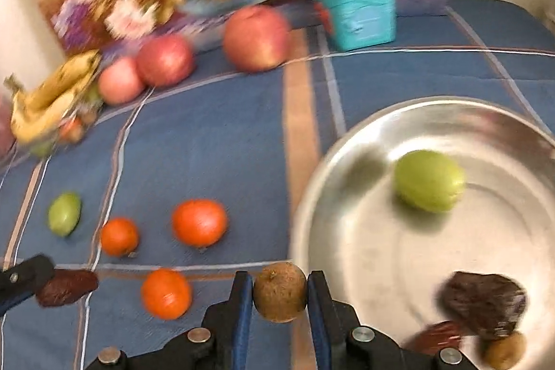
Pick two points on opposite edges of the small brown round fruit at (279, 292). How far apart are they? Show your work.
Actual size ≈ 2.6 cm
Endpoints: (279, 262), (279, 323)
Apparent size = 323 - 262 = 61 px
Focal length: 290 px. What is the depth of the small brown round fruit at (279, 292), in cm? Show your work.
Distance from the camera = focal length * actual size / apparent size = 290 * 2.6 / 61 = 12.4 cm
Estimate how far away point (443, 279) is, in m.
0.161
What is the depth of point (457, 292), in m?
0.141
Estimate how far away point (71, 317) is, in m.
0.219
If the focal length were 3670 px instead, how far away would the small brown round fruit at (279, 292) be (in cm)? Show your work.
Distance from the camera = focal length * actual size / apparent size = 3670 * 2.6 / 61 = 156.4 cm
